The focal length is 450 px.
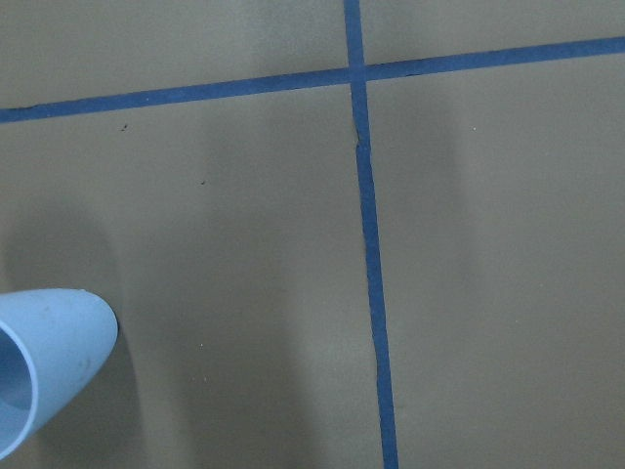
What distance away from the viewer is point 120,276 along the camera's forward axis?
12.26 inches

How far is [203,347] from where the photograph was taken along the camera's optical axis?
0.31 metres

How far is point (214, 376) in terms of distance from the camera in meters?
0.31

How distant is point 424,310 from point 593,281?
11.1cm

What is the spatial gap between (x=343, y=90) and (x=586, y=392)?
0.847 ft

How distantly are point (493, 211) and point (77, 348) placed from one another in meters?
0.27

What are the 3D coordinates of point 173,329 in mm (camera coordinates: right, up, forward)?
(-97, -67, 312)

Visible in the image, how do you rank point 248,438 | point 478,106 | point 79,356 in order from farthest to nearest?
point 248,438, point 478,106, point 79,356

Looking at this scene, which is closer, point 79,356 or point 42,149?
point 79,356

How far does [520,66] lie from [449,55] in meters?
0.05

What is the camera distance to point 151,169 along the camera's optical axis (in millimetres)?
305

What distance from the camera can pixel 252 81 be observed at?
298 millimetres

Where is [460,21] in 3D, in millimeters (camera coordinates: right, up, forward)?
(94, 135, 289)

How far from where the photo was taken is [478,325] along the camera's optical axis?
30.2cm

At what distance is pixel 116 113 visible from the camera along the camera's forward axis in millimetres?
303

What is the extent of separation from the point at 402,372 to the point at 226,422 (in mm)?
128

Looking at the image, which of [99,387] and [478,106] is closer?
[478,106]

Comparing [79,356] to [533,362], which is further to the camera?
[533,362]

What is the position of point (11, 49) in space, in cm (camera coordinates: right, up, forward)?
(-20.5, 12.4, 30.4)

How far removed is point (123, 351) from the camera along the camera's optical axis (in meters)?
0.32

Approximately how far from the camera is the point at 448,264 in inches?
11.80

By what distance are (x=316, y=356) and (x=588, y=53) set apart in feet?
0.87

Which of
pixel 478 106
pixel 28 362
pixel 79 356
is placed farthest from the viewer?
pixel 478 106
